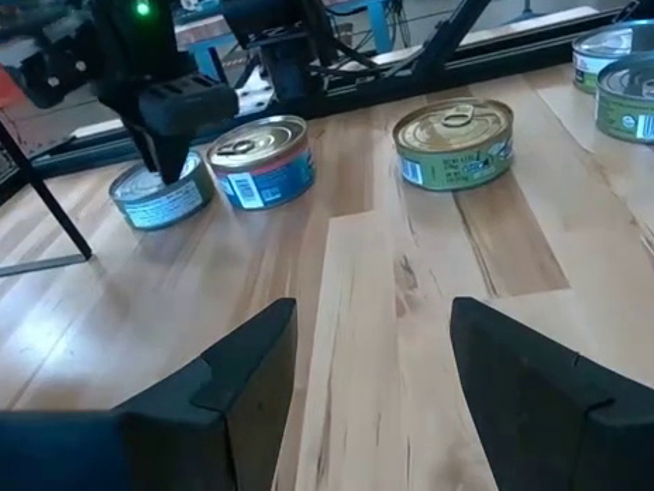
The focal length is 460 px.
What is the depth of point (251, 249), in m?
0.325
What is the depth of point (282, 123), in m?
0.388
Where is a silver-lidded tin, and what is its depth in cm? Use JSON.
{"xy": [634, 37], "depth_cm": 39.1}
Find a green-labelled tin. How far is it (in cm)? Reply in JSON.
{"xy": [453, 136], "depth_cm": 31.6}
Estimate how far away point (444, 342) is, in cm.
21.8
